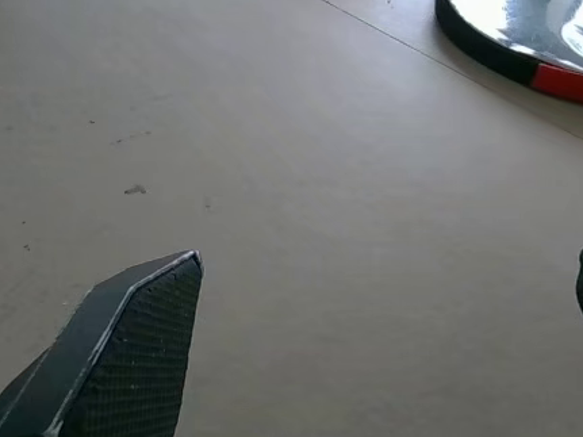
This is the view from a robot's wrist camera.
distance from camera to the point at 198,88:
27.2 cm
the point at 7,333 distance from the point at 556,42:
33.8 cm
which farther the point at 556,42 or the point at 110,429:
the point at 556,42
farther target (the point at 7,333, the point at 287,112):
the point at 287,112
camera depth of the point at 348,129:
26.4 cm
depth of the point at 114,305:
7.2 cm
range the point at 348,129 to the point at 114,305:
20.7 cm
